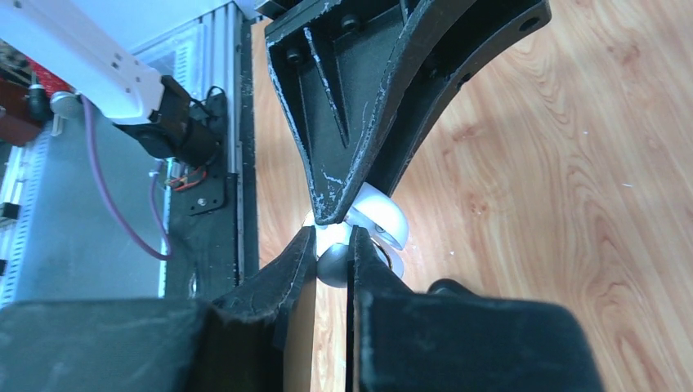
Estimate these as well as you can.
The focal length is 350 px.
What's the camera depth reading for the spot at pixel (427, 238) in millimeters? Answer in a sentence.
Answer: In this image, the depth of the spot at pixel (427, 238) is roughly 384 millimeters.
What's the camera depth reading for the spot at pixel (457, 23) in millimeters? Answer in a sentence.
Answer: In this image, the depth of the spot at pixel (457, 23) is roughly 143 millimeters.
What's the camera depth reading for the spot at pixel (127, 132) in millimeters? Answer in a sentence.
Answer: In this image, the depth of the spot at pixel (127, 132) is roughly 414 millimeters.
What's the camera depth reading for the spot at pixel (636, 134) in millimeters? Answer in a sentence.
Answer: In this image, the depth of the spot at pixel (636, 134) is roughly 341 millimeters.
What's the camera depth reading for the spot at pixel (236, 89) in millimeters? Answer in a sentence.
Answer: In this image, the depth of the spot at pixel (236, 89) is roughly 582 millimeters.
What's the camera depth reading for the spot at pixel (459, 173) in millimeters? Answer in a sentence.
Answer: In this image, the depth of the spot at pixel (459, 173) is roughly 394 millimeters.
